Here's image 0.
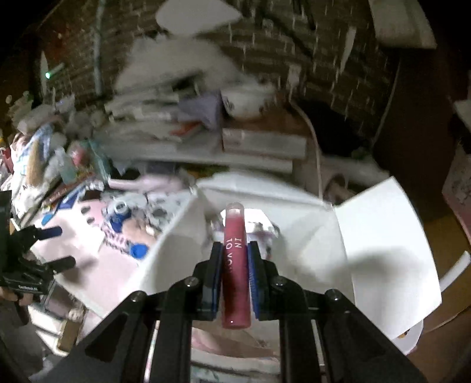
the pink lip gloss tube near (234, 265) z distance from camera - 4.3 inches.
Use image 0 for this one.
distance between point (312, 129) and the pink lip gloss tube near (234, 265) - 11.9 inches.
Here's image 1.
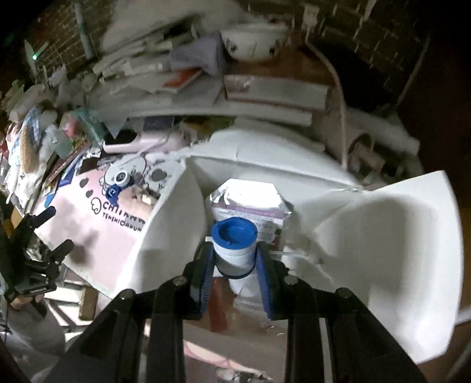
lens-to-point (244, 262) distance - 4.5 inches.
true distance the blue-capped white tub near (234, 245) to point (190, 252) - 2.5 inches.
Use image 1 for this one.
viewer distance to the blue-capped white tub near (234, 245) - 4.3 inches.
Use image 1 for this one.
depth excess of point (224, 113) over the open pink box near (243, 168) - 4.3 inches.
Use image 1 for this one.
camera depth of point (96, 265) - 8.7 inches.
